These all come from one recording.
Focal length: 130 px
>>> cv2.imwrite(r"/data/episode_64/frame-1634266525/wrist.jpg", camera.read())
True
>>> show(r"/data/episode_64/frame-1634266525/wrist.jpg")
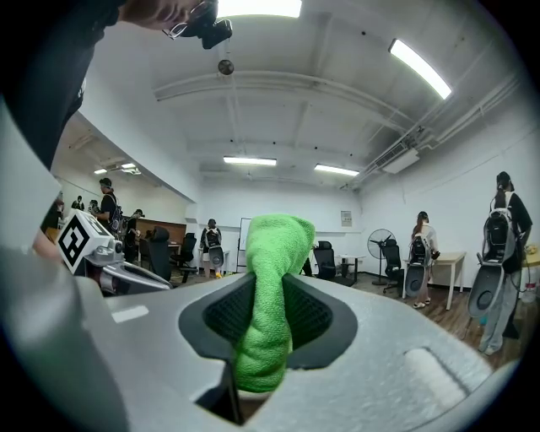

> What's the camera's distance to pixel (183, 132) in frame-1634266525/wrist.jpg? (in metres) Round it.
2.4
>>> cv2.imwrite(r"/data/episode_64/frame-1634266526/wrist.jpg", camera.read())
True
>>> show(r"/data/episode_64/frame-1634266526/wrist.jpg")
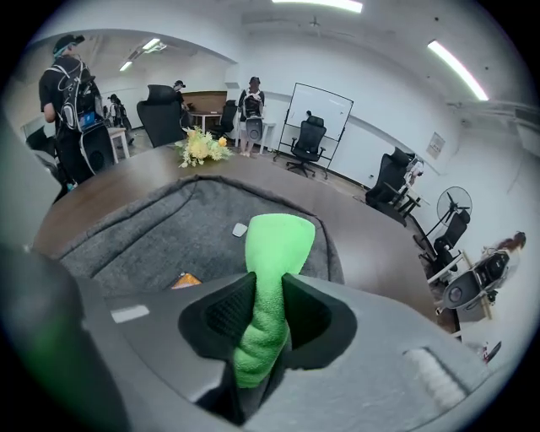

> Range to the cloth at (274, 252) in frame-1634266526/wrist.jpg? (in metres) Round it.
0.1
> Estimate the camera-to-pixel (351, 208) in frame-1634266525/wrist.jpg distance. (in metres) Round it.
4.0
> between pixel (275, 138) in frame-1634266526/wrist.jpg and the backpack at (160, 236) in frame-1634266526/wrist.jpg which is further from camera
pixel (275, 138) in frame-1634266526/wrist.jpg
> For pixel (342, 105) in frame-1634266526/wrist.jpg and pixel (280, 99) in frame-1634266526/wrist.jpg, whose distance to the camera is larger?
pixel (280, 99) in frame-1634266526/wrist.jpg
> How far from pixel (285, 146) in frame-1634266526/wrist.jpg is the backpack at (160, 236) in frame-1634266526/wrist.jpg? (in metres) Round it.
3.2
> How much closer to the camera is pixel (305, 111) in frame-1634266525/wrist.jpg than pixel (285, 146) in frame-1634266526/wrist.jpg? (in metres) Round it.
0.9
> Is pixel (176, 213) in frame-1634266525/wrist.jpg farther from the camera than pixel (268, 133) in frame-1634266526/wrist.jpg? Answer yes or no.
yes
